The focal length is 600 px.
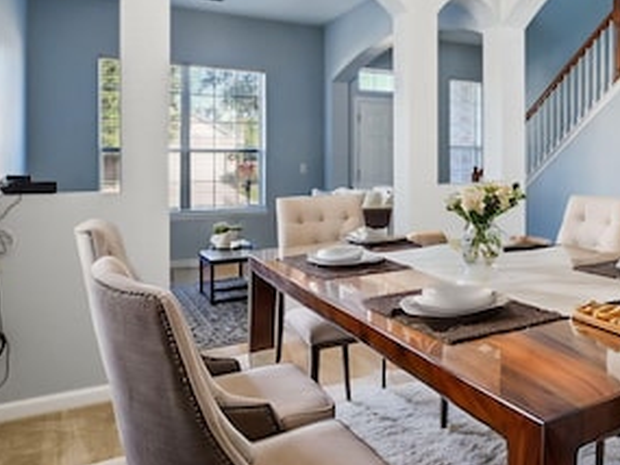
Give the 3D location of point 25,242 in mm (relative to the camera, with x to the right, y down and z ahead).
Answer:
(-1269, 18, 3182)

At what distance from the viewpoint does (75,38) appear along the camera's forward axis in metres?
6.88

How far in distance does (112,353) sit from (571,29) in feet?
22.0

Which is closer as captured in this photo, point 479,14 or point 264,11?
point 479,14

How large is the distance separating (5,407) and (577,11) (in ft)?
20.7

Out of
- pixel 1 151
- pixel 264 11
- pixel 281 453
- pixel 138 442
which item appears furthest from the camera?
pixel 264 11

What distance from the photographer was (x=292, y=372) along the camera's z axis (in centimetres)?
211

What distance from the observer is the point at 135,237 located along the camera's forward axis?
3.33 m

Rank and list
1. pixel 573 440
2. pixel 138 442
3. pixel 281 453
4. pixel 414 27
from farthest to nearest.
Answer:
pixel 414 27 > pixel 281 453 > pixel 138 442 > pixel 573 440

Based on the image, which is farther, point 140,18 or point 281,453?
point 140,18

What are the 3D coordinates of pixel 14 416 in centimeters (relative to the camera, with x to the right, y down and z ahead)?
(-129, 81, 324)

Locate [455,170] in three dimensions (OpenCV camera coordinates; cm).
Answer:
(203, -85, 796)

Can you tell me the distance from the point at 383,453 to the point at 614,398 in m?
1.62

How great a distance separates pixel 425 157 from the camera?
3949 millimetres

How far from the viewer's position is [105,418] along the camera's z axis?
319 cm

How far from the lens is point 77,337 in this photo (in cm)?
331

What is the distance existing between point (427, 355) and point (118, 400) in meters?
0.60

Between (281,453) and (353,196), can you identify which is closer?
(281,453)

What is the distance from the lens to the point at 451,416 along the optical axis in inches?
108

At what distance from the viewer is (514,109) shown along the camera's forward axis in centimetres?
421

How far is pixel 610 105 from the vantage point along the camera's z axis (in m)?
4.60

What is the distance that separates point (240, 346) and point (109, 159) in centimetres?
372

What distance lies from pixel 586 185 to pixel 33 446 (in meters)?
4.30
